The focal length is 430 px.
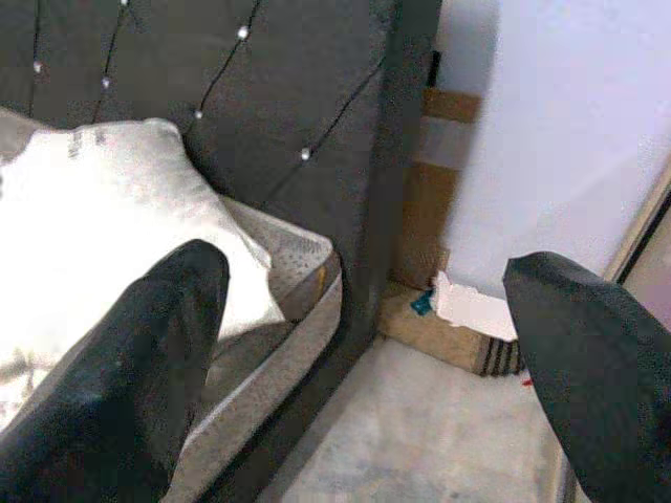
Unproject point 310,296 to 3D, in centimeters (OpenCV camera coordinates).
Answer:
(-3.9, 7.9, 71.0)

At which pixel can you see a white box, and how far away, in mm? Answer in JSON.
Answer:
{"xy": [478, 308], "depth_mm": 1136}

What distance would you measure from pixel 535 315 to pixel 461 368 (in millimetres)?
1087

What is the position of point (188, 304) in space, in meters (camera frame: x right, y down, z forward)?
(-0.026, 0.010, 0.075)

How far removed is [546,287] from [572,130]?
98.1cm

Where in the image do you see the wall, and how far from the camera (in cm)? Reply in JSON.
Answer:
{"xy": [566, 137], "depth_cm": 92.0}

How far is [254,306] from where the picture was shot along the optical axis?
0.521 meters

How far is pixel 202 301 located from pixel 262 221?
0.762 m

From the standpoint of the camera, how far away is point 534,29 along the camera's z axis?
86.3 centimetres

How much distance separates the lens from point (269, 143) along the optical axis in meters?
0.783

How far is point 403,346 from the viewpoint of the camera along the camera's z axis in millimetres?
1129

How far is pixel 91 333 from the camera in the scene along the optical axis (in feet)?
0.212

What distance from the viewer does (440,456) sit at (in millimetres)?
896

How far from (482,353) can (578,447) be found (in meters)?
1.078

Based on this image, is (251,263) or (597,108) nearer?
(251,263)

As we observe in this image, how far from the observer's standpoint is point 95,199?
57.4 centimetres

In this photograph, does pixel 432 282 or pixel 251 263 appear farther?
pixel 432 282

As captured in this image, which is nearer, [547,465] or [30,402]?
[30,402]

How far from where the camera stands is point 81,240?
20.56 inches
